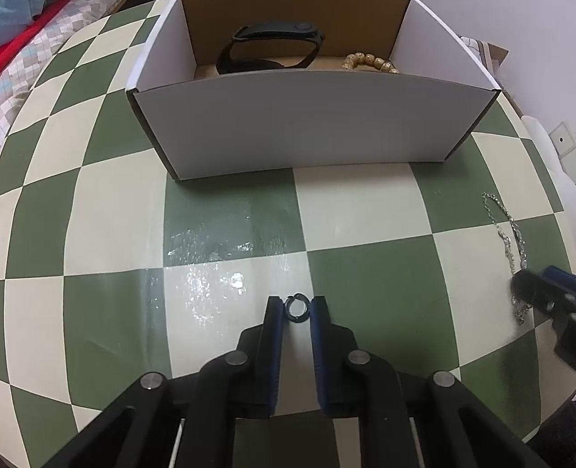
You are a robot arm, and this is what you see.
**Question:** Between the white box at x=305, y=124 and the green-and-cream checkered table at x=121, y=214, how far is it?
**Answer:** 0.118 m

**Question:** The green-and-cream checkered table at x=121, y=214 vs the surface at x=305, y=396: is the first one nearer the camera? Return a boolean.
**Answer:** false

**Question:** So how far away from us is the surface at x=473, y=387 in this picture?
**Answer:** 0.116 m

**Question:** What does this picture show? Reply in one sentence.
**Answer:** A black gripper is positioned around a small ring on a green and cream checkered surface, with an open box holding a black band and a beaded item behind it and a silver chain to the right.

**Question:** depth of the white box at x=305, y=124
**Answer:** 0.123 m

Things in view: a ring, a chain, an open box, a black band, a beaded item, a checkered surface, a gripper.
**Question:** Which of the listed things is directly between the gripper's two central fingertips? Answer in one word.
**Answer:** Ring

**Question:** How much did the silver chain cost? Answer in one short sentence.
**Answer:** I can't tell its price from the photo.

